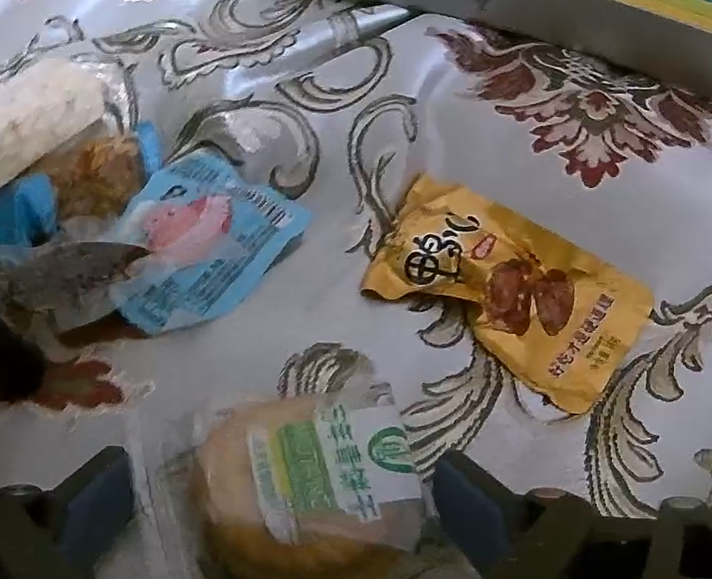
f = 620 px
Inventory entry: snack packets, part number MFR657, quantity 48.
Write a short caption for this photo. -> A gripper reaches toward packaged snacks on a patterned, silvery tablecloth.
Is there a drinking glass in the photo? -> No, there is no drinking glass in view.
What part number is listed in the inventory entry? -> MFR657
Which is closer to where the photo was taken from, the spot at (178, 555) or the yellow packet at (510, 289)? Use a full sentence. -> Comparing the spot at (178, 555) with the yellow packet at (510, 289), the nearer to the camera is the spot at (178, 555).
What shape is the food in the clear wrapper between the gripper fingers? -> Rounded, like a bun
